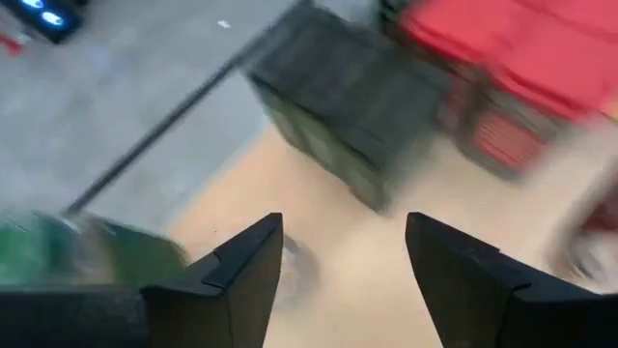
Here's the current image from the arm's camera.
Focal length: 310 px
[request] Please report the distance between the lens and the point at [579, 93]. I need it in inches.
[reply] Around 4.8 in.
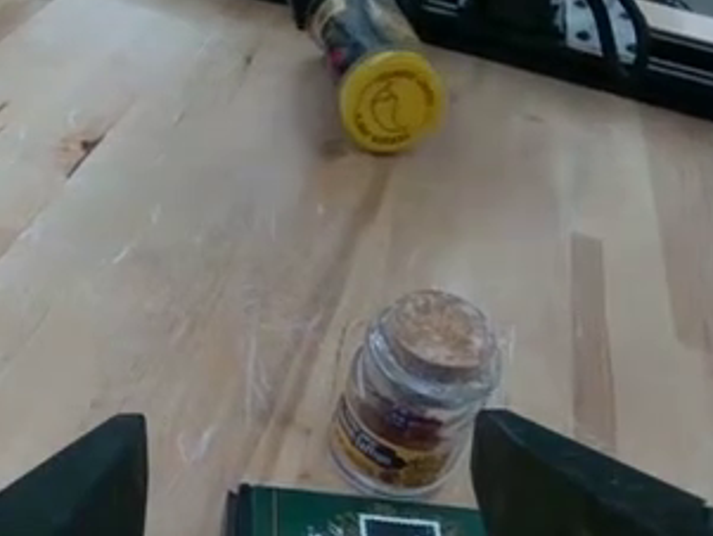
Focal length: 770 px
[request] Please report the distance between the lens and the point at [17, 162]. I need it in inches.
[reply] Around 12.6 in.
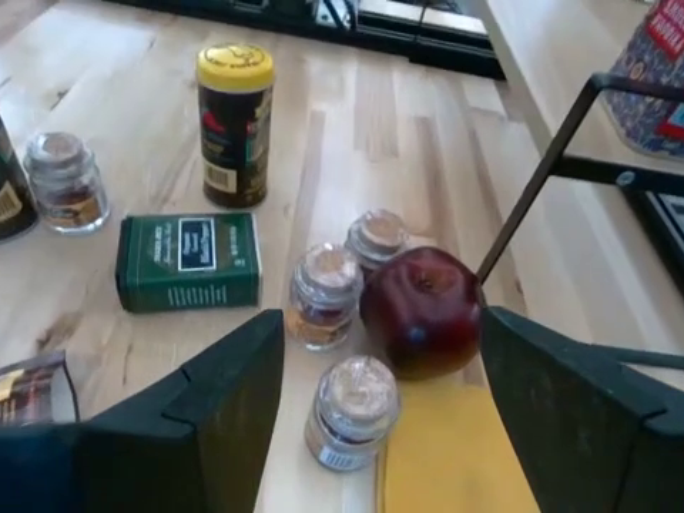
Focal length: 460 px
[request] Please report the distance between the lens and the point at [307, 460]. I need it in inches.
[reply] Around 9.3 in.
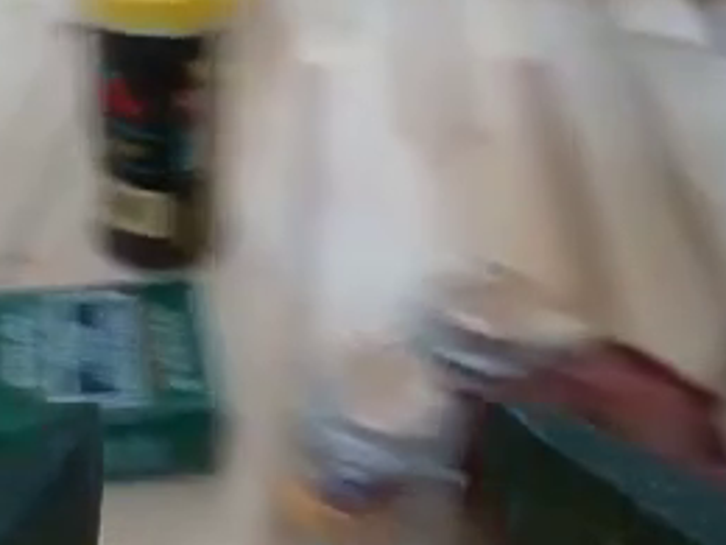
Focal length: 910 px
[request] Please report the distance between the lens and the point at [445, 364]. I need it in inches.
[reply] Around 9.9 in.
